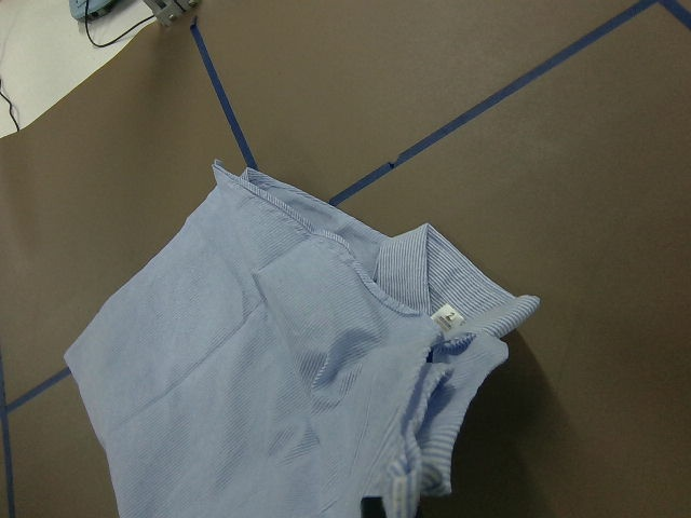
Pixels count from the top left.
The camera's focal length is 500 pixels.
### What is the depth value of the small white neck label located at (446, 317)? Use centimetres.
39

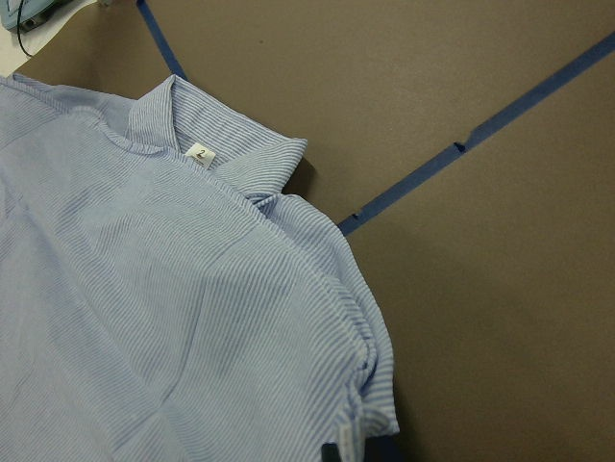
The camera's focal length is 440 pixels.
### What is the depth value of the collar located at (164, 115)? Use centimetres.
36

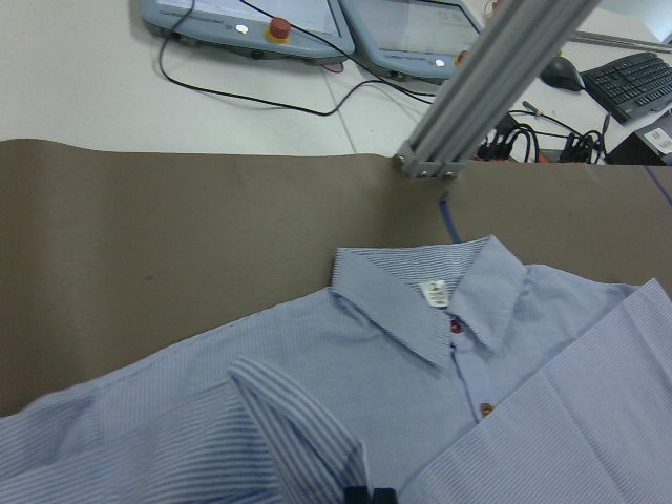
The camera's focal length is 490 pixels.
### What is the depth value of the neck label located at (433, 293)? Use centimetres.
43

